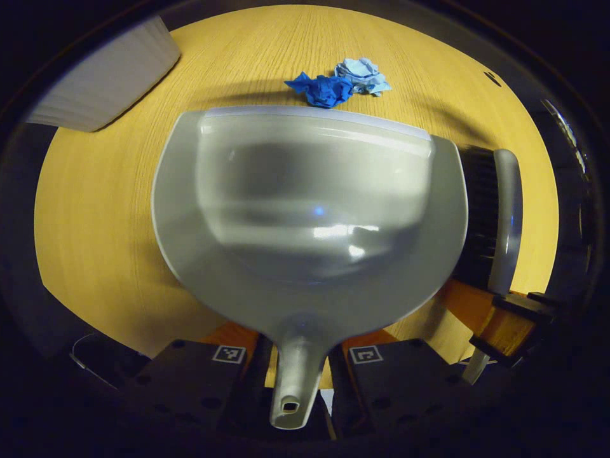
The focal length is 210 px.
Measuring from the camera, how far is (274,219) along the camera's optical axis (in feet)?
0.451

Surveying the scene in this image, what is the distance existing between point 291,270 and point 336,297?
0.038m

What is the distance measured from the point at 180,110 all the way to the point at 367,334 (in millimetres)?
240

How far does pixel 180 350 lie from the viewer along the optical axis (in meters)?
0.061

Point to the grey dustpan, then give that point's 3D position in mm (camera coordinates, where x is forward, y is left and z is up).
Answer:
(310, 203), at (137, -4, 19)

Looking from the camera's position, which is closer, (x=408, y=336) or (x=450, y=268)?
(x=450, y=268)

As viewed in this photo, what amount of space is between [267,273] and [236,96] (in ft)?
0.542

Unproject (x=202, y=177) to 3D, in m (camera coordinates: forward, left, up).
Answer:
(0.133, 0.076, 0.044)

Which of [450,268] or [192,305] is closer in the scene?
[450,268]

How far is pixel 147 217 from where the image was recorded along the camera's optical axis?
0.140m

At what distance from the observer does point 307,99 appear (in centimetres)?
12.9

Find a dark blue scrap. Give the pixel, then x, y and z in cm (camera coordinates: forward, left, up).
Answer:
(321,89), at (10.6, -1.3, 10.6)

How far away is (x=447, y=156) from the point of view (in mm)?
119

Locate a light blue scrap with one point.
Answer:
(362, 75)

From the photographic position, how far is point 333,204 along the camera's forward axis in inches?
5.42

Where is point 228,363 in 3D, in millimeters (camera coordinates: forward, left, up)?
(61, 30, -62)

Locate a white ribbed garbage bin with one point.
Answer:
(107, 83)

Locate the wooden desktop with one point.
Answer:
(94, 210)

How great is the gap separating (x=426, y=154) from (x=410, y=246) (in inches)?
3.32

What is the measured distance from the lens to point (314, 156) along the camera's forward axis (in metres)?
0.134

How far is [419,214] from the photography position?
0.451ft
